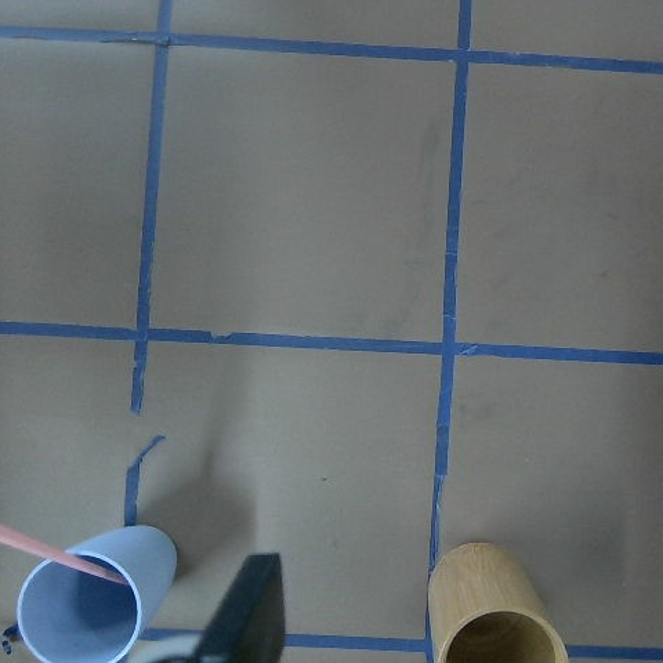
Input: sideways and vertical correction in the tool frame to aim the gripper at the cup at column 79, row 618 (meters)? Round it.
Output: left by 0.26 meters; down by 0.18 meters
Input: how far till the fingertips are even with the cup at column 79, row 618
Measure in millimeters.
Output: approx. 273 millimeters
